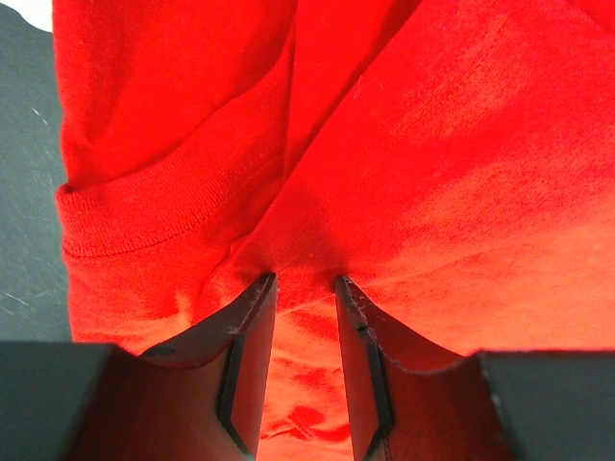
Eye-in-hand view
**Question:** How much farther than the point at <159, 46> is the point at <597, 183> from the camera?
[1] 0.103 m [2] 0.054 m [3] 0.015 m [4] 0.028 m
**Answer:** [4]

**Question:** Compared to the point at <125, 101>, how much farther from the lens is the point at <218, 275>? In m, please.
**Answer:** 0.032 m.

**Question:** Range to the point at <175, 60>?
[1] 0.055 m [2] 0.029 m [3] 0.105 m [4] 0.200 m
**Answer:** [3]

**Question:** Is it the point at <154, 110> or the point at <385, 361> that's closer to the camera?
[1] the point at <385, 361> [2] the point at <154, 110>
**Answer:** [1]

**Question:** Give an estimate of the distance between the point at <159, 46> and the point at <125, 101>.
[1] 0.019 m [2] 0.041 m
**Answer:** [1]

